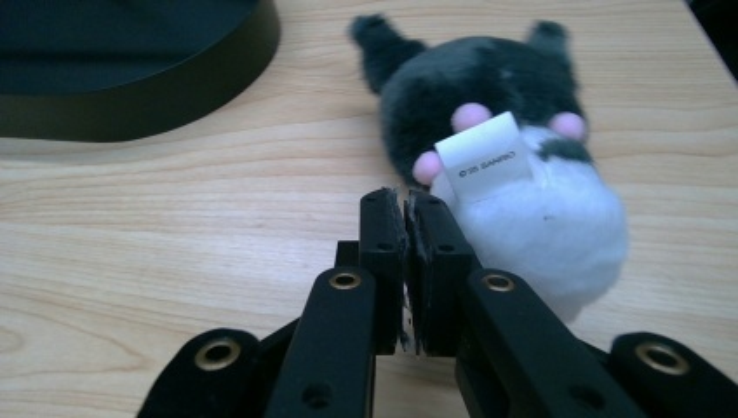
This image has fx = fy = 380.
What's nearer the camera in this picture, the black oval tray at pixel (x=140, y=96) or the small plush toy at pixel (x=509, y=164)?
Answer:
small plush toy
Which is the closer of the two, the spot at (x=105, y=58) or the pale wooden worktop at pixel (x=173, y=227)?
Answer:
pale wooden worktop at pixel (x=173, y=227)
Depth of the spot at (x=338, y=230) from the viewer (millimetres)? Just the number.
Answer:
146
